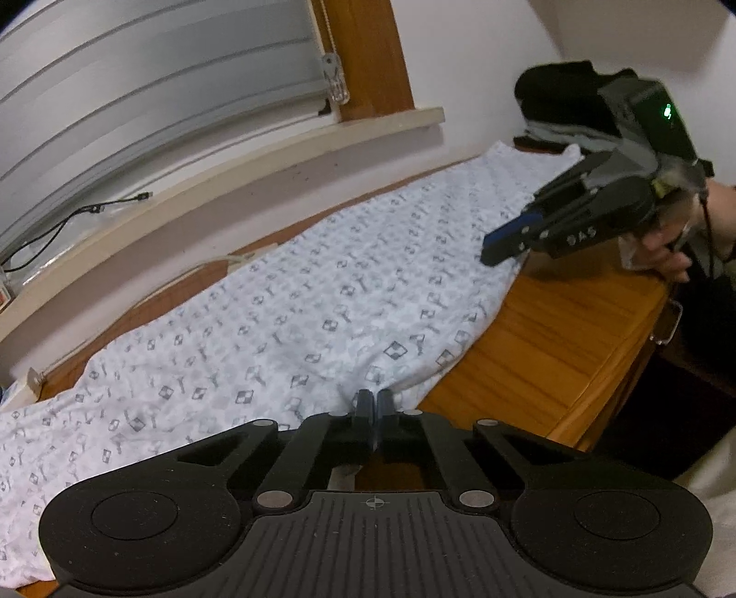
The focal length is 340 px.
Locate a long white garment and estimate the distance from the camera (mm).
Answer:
(322, 299), 275 mm

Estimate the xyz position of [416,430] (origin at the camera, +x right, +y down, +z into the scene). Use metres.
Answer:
(0.012, 0.034, 0.100)

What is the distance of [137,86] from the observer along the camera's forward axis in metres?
0.311

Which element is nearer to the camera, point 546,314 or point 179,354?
point 546,314

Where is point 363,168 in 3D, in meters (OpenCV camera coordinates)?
(-0.021, -0.227, 0.499)

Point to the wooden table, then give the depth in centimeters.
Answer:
[575,331], 20.3 centimeters

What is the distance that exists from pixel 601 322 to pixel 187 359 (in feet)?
1.029

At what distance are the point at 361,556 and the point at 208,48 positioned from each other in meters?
0.576

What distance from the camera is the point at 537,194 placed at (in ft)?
0.867

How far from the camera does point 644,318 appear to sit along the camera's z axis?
0.200 meters

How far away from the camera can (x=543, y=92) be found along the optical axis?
54.5cm

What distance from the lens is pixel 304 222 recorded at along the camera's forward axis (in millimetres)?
465

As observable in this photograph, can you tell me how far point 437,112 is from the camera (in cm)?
48.6

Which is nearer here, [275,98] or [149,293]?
[149,293]

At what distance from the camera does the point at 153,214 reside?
0.321 m

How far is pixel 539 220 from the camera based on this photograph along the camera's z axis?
239 millimetres

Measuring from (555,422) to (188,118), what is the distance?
54.3cm

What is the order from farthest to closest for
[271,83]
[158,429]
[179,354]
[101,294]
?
1. [271,83]
2. [101,294]
3. [179,354]
4. [158,429]
